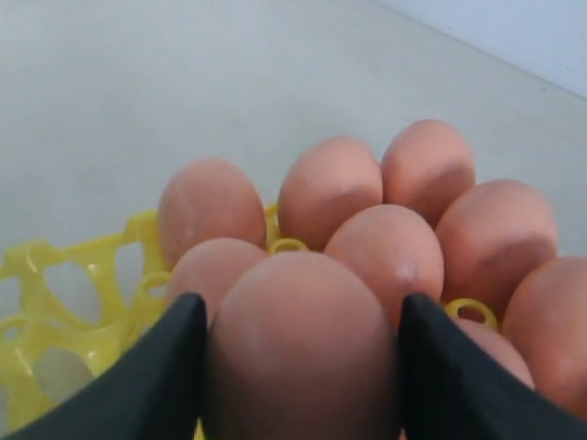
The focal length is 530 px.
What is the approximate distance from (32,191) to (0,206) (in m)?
0.018

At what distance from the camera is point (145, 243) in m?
0.220

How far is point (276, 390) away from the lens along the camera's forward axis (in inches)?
3.56

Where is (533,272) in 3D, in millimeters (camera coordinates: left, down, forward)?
(-75, 16, 167)

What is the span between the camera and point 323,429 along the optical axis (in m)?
0.090

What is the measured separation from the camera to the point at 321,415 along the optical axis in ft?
0.295

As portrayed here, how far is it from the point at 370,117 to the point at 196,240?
21.6cm

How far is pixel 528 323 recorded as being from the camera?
156 millimetres

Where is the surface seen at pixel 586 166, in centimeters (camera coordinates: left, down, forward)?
(-17.7, -3.2, 31.9)

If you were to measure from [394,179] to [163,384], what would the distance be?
152mm

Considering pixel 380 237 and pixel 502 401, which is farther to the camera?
pixel 380 237

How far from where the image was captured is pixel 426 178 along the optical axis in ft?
0.713

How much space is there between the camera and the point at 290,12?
54.7 centimetres

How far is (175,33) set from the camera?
1.678 ft

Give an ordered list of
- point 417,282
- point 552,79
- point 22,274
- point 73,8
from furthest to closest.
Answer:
point 73,8 > point 552,79 > point 22,274 > point 417,282

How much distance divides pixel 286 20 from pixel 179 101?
0.617 ft

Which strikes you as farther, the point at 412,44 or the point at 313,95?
the point at 412,44

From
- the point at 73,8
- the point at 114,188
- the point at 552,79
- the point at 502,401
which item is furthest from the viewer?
the point at 73,8

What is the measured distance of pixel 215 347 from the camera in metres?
0.101

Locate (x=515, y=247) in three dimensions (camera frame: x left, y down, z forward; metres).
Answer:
(-0.077, 0.009, 0.184)

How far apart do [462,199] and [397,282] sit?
4.6 centimetres

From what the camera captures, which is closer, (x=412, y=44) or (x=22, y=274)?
(x=22, y=274)
